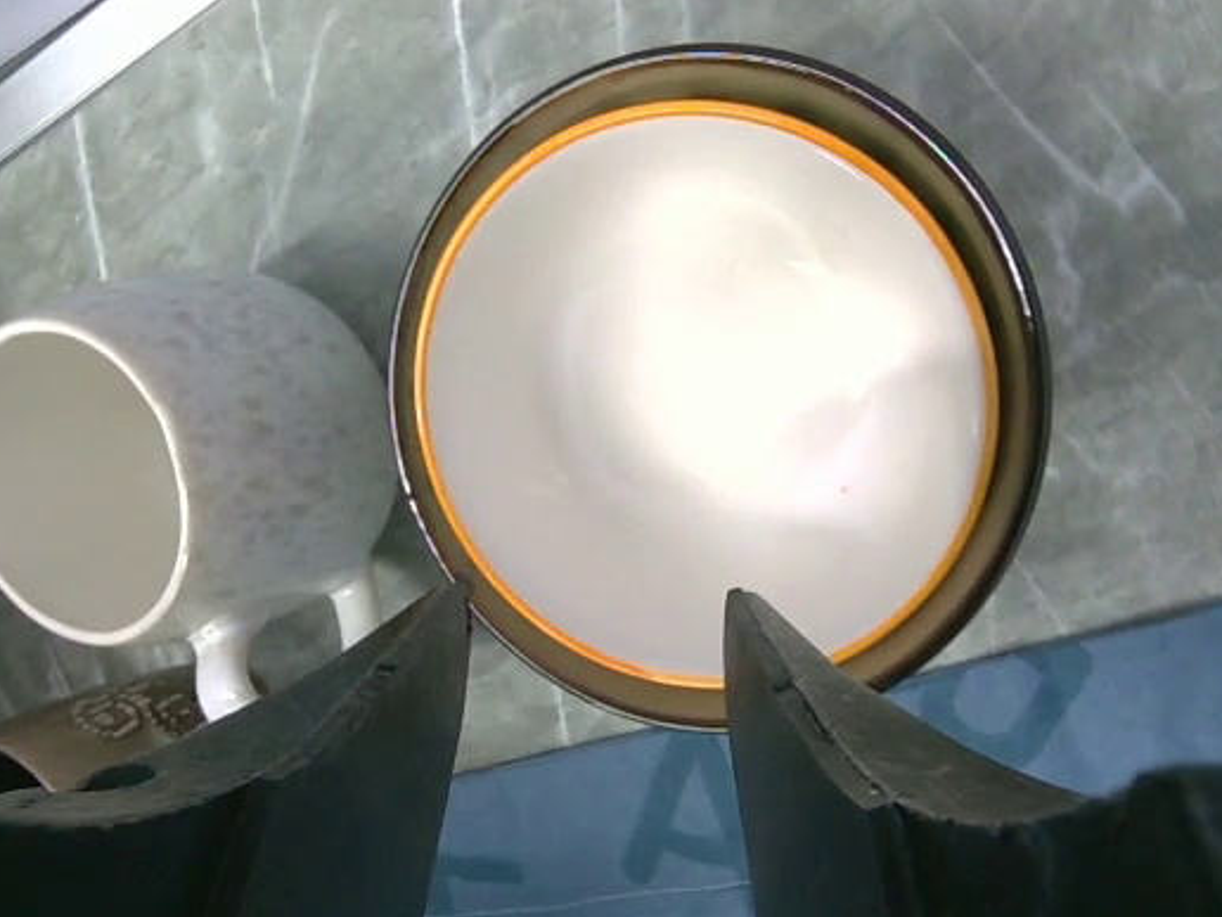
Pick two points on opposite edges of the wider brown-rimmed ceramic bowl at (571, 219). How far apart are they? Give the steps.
Physical size ≈ 12.1 cm
Opposite edges: (401, 457), (1037, 303)
Size in pixels = sqrt((1037 - 401)^2 + (457 - 303)^2) = 654 px
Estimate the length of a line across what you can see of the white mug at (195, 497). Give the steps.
Physical size ≈ 8.7 cm
Opposite edges: (91, 289), (259, 626)
Size in pixels = sqrt((259 - 91)^2 + (626 - 289)^2) = 377 px
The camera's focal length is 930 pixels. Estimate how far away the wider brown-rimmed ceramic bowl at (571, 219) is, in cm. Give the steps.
Depth = focal length * physical size / size in pixels = 930 * 12.1 / 654 = 17.2 cm
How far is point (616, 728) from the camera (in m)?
0.27
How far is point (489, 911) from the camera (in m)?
0.31
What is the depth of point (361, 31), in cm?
25.3
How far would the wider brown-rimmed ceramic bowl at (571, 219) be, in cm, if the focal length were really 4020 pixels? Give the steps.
Depth = focal length * physical size / size in pixels = 4020 * 12.1 / 654 = 74.4 cm
